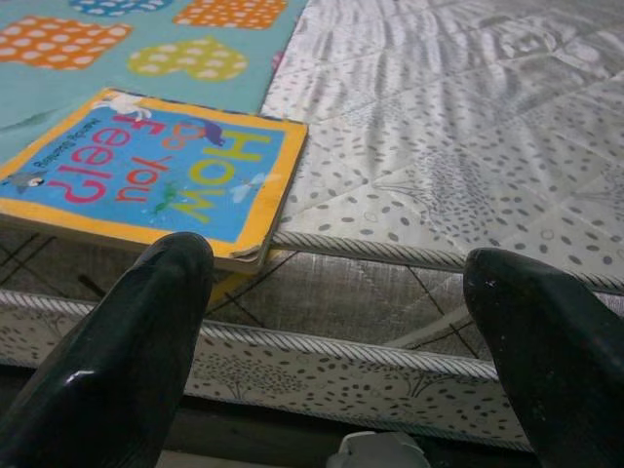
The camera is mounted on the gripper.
Q1. Check if the spot at x=459, y=91 is closer to camera than the spot at x=346, y=399. Return a boolean.
A1. False

Q2. Check if the spot at x=166, y=37 is closer to camera than the spot at x=35, y=286. Return a boolean.
A2. False

Q3. Check if the spot at x=446, y=137 is closer to camera than the spot at x=331, y=204. Return a boolean.
A3. False

